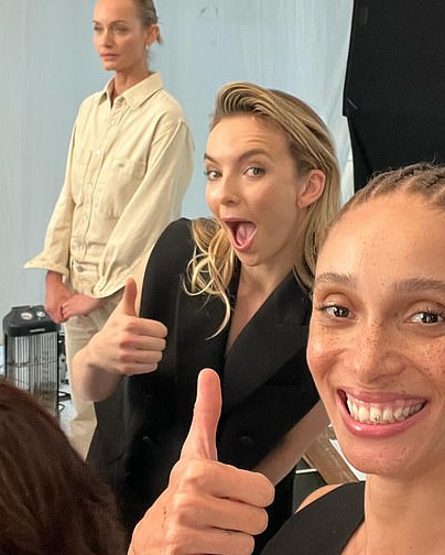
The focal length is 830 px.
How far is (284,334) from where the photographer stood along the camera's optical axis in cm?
115

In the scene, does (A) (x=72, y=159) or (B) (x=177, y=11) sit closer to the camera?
(A) (x=72, y=159)

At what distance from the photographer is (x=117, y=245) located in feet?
6.91

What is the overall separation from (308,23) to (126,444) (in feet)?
7.37

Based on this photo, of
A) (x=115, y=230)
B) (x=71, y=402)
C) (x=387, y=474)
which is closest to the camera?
(x=387, y=474)

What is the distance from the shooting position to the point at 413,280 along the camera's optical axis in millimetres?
595

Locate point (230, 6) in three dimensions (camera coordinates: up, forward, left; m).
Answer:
(0.97, 2.98, -0.03)

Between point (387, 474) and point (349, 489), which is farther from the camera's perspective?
point (349, 489)

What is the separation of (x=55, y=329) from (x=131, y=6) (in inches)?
38.5

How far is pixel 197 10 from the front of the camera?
2.95m

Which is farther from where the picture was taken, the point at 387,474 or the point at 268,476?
the point at 268,476

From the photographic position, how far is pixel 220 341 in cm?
118

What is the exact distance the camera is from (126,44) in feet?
6.97

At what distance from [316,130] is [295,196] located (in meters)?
0.10

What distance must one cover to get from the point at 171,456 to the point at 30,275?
191cm

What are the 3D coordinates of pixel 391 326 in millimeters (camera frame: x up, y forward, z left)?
(-35, 600, -122)

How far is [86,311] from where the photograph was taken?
2.17m

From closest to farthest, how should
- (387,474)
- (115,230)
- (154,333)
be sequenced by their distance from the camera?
(387,474), (154,333), (115,230)

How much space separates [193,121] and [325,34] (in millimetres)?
597

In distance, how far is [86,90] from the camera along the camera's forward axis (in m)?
2.90

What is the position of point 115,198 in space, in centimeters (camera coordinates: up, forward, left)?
(20, 215, 28)

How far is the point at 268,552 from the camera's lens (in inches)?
30.6

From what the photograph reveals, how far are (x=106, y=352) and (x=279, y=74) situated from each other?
2274 millimetres
